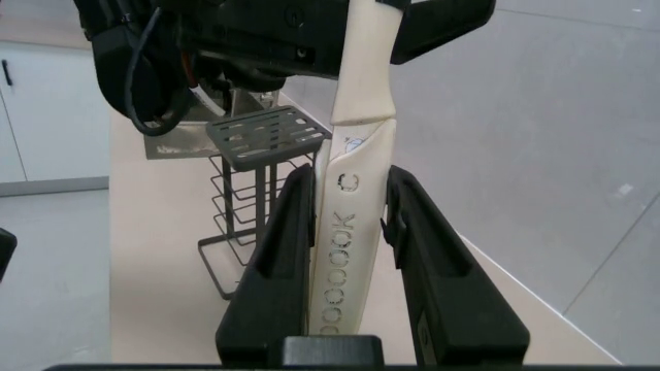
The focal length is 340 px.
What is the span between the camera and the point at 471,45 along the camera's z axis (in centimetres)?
61.9

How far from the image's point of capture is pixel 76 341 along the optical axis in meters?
1.075

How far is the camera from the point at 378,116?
107 mm

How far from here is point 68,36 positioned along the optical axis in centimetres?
137.8

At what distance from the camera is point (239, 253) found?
1.580 feet

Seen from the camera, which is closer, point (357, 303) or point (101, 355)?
point (357, 303)

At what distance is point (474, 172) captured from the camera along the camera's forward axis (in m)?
0.649

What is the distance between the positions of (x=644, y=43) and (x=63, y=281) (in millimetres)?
1702

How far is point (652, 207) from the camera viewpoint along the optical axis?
0.427 metres

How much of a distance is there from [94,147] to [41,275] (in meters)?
0.631

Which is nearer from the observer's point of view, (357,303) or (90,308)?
(357,303)

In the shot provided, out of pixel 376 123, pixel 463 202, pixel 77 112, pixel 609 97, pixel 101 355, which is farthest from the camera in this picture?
pixel 77 112

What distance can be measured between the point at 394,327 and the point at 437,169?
403 mm

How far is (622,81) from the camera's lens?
43.6 centimetres

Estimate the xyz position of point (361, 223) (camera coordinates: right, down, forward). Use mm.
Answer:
(11, 13, 112)

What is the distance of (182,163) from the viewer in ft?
2.211

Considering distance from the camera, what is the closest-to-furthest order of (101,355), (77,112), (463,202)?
(463,202), (101,355), (77,112)

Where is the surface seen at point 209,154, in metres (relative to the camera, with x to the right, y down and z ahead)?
(-0.253, -0.065, 0.726)

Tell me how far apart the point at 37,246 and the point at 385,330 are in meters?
1.604

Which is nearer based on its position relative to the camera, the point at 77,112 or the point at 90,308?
the point at 90,308

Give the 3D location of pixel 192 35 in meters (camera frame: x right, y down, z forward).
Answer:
(-0.064, -0.071, 0.160)

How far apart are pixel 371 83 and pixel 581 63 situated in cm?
52.2

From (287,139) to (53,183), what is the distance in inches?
70.78
